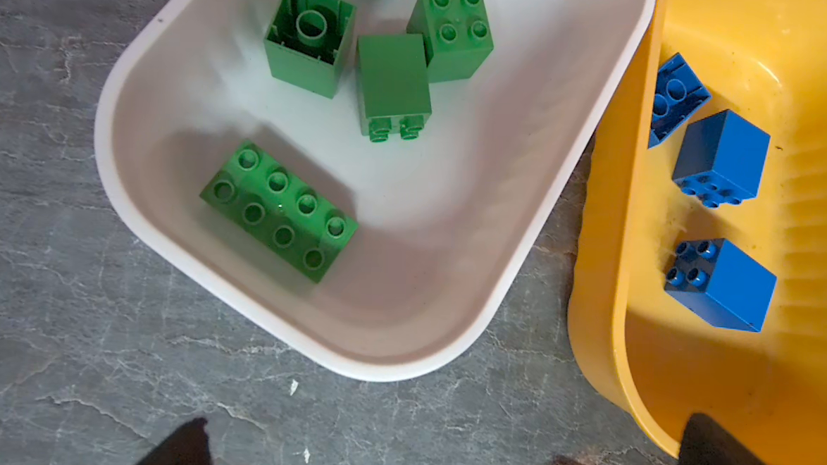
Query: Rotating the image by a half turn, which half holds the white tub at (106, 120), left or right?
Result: right
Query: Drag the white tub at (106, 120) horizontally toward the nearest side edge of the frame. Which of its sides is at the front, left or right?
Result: left
